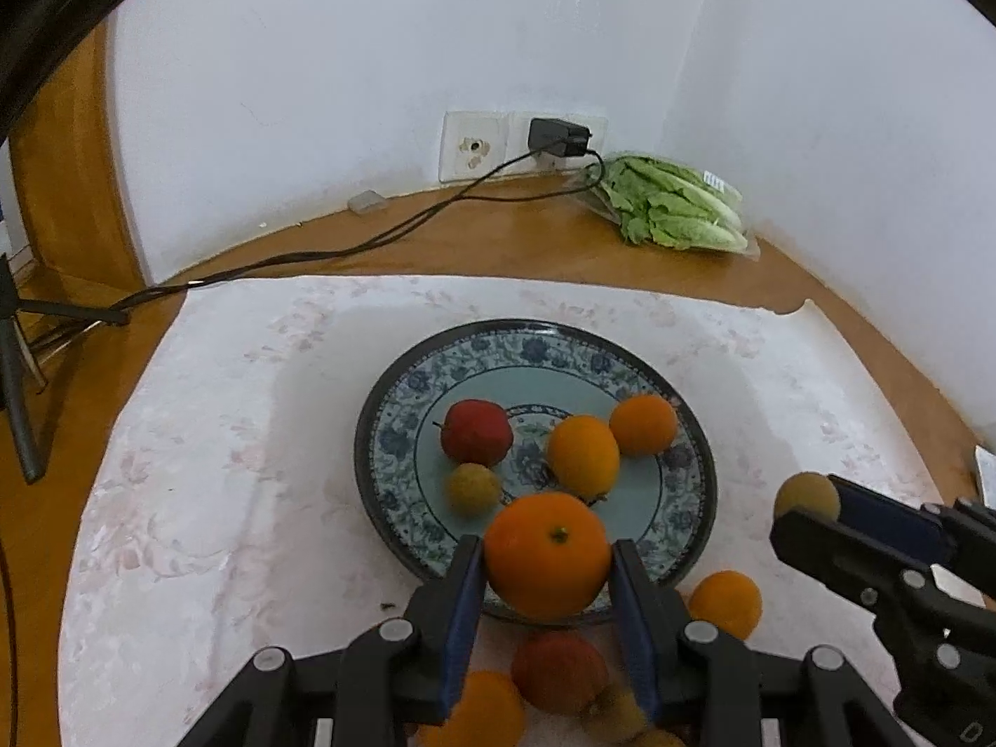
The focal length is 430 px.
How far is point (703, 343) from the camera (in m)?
0.308
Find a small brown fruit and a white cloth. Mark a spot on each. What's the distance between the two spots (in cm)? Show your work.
Small brown fruit: at (475, 489), depth ~ 16.9 cm
White cloth: at (211, 521), depth ~ 15.3 cm
Offset across the image ~ 12.8 cm
Depth offset = 16.9 - 15.3 = 1.6 cm
Distance = sqrt(offset across the image**2 + depth offset**2) = sqrt(12.8**2 + 1.6**2) = 12.9 cm
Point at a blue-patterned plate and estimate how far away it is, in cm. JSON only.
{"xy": [393, 409], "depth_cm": 20.0}
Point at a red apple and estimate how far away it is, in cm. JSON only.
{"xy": [560, 672], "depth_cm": 12.9}
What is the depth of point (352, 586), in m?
0.156
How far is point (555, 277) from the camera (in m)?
0.338
